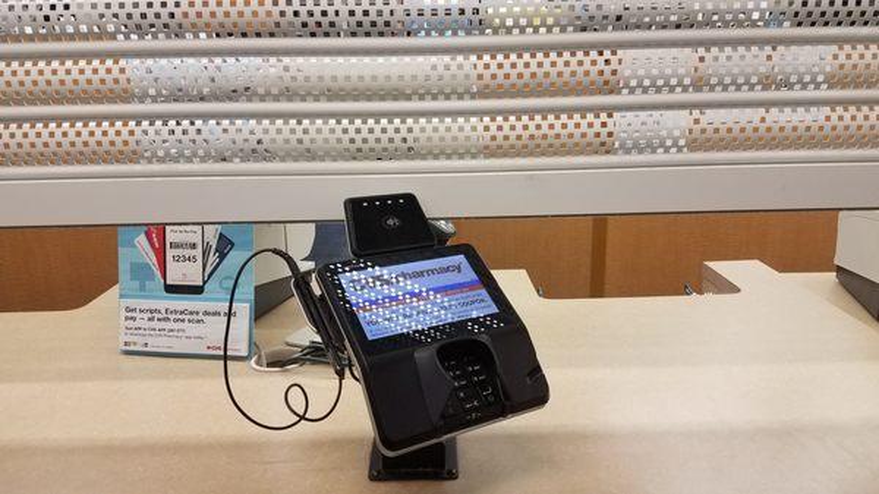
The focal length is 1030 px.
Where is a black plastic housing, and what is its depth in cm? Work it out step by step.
Location: (422, 371)
Opposite edges: (346, 345), (548, 386)
Size in the image = sqrt((548 - 346)^2 + (386 - 345)^2) = 206 px
Physical size ≈ 19.4 cm
Distance from the camera = focal length * physical size / size in the image = 1030 * 19.4 / 206 = 97.0 cm
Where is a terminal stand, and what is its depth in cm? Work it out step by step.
Location: (416, 463)
Opposite edges: (369, 468), (456, 459)
Size in the image = sqrt((456 - 369)^2 + (468 - 459)^2) = 87 px
Physical size ≈ 10.0 cm
Distance from the camera = focal length * physical size / size in the image = 1030 * 10.0 / 87 = 118.4 cm
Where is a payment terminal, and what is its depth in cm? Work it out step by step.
Location: (431, 340)
Opposite edges: (349, 226), (501, 417)
Size in the image = sqrt((501 - 349)^2 + (417 - 226)^2) = 244 px
Physical size ≈ 23.5 cm
Distance from the camera = focal length * physical size / size in the image = 1030 * 23.5 / 244 = 99.2 cm
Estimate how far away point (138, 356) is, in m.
1.546
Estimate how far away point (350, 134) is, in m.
0.984
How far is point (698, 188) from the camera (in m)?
1.004
